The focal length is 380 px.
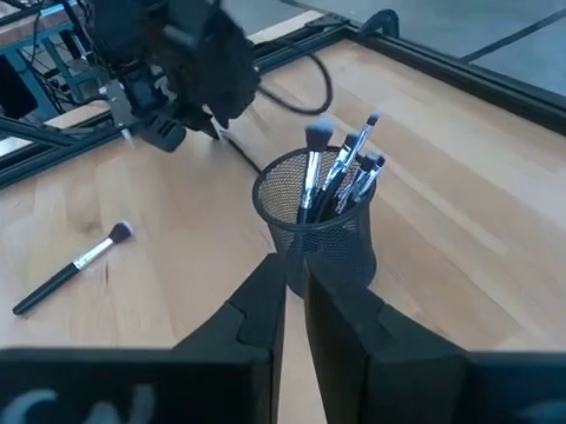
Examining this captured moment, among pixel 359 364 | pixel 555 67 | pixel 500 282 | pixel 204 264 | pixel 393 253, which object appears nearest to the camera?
pixel 359 364

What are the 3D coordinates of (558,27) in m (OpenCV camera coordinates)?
(1.668, -1.120, 2.395)

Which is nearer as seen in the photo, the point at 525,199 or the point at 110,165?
the point at 525,199

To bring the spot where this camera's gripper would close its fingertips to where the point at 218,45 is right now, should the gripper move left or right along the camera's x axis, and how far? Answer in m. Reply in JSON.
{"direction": "left", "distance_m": 0.062}

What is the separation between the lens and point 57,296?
1.332 ft

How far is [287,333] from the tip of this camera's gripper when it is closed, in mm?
224

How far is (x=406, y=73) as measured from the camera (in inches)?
22.59

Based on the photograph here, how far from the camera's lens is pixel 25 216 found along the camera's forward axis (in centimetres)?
53.4

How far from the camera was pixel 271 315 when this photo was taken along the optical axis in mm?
69

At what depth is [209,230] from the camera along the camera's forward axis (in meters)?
0.429

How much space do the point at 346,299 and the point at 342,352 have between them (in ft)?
0.033

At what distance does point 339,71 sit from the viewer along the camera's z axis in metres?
0.628

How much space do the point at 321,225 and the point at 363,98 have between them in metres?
0.354

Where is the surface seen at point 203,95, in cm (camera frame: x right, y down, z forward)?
(-8.2, -11.9, 38.5)

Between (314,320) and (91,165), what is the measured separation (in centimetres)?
60.5

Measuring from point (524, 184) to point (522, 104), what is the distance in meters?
0.120

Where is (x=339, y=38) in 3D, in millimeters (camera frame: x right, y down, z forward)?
(103, -323, 711)

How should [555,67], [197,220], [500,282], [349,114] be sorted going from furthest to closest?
[555,67] > [349,114] > [197,220] > [500,282]

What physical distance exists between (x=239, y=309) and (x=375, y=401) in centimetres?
2.7

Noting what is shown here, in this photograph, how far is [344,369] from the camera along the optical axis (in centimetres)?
7.3

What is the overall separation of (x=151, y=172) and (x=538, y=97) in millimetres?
490

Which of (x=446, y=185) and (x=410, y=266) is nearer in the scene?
(x=410, y=266)

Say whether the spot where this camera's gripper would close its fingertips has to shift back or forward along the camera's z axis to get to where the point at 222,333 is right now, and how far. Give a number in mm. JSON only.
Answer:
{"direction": "back", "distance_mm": 48}

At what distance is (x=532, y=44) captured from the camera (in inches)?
91.96

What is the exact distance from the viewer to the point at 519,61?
2.234 meters

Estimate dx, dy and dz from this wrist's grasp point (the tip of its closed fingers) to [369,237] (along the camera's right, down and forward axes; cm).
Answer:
(6.5, 0.2, 20.0)

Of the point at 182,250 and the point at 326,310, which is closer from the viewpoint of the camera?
the point at 326,310
